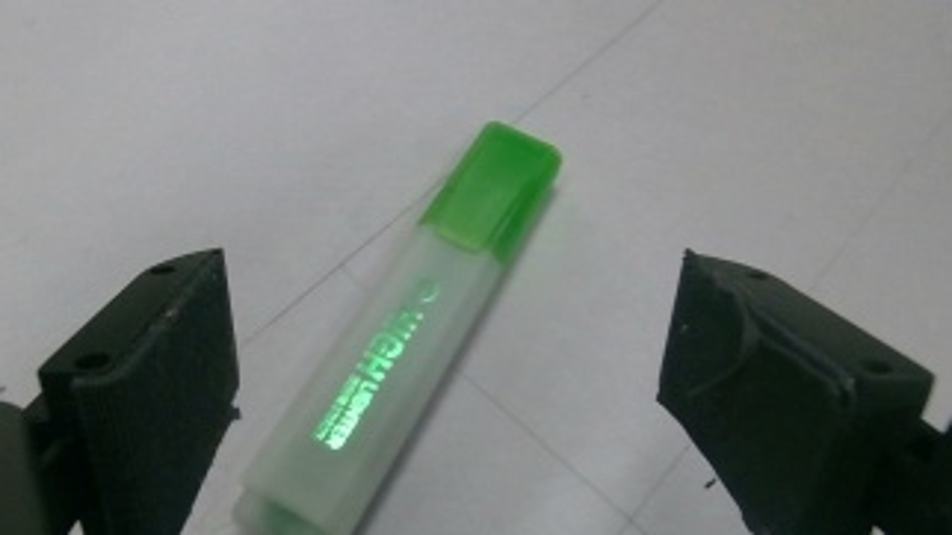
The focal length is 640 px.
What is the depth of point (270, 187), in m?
0.17
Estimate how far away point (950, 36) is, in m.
0.21
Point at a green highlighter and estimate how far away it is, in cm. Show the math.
Pixel: (403, 356)
Edges: (359, 317), (449, 369)
Span in pixels = sqrt((449 - 359)^2 + (369 - 317)^2) = 104 px
Actual span ≈ 2.3 cm
Depth = focal length * actual span / span in pixels = 640 * 2.3 / 104 = 14.2 cm
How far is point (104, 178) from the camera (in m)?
0.17
